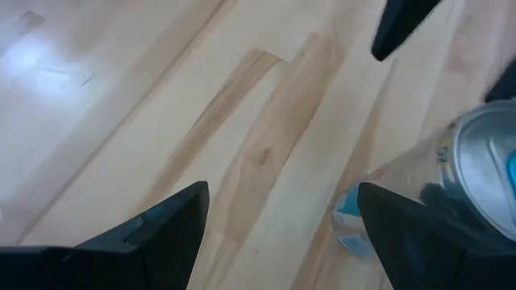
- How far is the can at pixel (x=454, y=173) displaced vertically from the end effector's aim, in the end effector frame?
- 0.8 inches up
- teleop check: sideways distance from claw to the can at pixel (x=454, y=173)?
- 2.0 inches to the right
